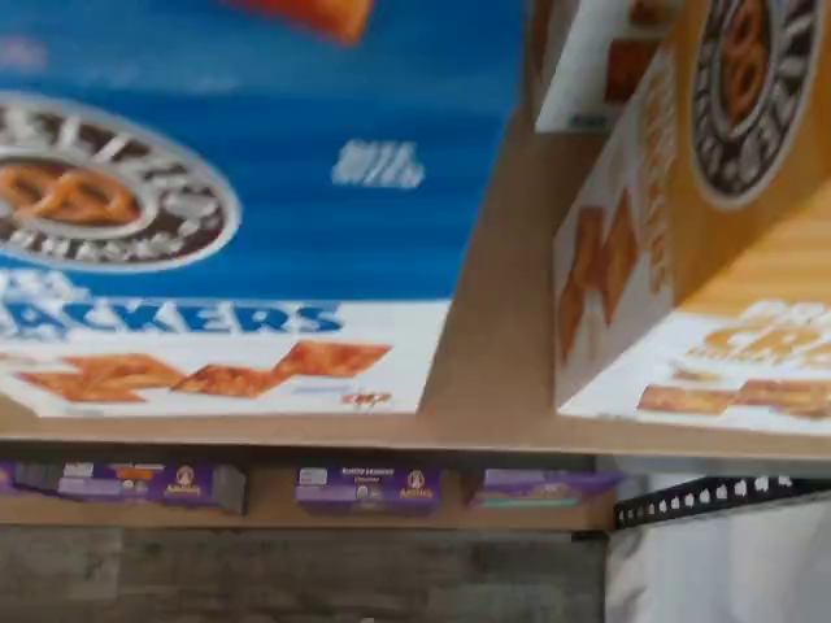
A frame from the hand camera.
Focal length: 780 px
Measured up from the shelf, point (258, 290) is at 14.1 centimeters.
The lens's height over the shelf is 30.3 centimeters.
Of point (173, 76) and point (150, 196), point (150, 196) is lower.
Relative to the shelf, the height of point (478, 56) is 21.4 centimeters.
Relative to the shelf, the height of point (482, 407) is 0.0 centimeters.
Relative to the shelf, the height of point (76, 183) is 18.3 centimeters.
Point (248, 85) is 21.2 centimeters above the shelf.
